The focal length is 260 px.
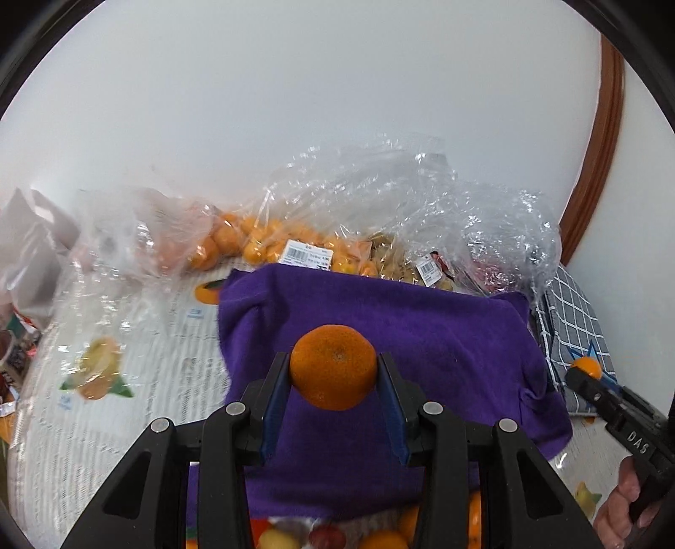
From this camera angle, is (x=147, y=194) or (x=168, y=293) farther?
(x=168, y=293)

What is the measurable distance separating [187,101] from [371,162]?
0.27m

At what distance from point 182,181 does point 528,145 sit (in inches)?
24.29

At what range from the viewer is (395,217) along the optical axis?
33.9cm

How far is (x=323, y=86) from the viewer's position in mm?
262

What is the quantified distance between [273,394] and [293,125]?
0.33 m

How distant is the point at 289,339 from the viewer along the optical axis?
9.22 inches

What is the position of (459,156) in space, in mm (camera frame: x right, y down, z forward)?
(210, -227, 353)

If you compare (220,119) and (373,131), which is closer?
(220,119)

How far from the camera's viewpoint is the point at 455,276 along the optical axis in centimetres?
31.8

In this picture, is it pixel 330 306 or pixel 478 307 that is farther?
pixel 478 307

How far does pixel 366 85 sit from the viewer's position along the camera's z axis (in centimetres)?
26.7

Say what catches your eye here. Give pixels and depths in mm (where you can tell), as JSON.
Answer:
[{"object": "purple towel", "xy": [422, 333], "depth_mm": 273}, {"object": "fruit-print tablecloth", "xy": [106, 359]}]

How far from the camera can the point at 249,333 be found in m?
0.19

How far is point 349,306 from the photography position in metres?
0.27

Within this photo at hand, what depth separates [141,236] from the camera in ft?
0.66

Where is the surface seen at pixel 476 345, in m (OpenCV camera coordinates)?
(0.172, 0.063, 0.275)

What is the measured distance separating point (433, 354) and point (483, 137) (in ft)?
1.22
